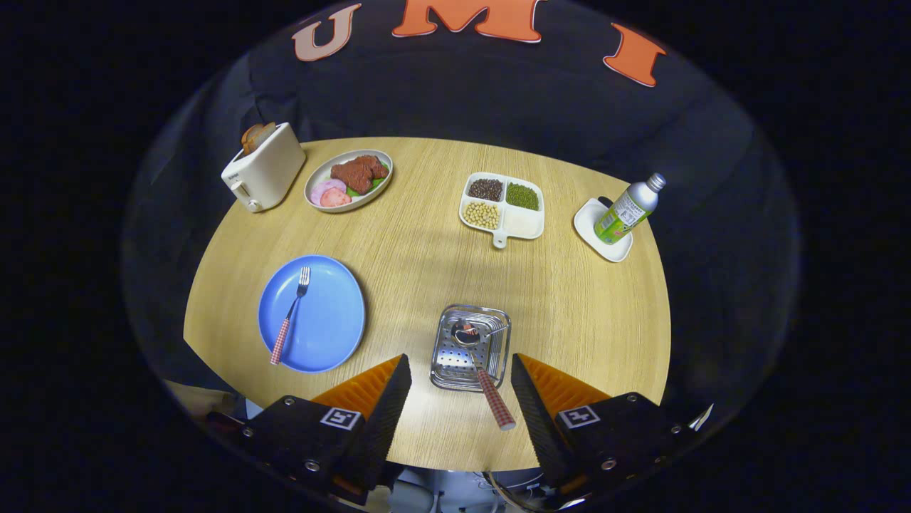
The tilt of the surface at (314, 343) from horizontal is 2°.
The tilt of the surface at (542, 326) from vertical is 90°.
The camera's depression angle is 63°.
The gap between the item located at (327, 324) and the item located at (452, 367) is 10.4 cm.
